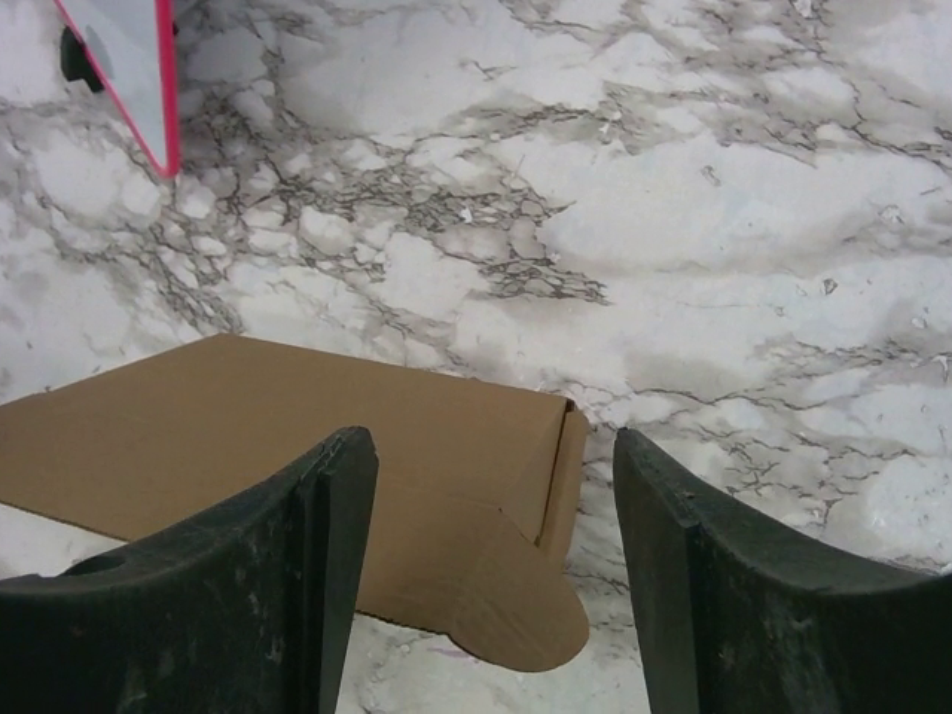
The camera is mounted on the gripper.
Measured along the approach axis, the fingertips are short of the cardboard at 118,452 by 27 millimetres.
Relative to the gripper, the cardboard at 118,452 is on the left.
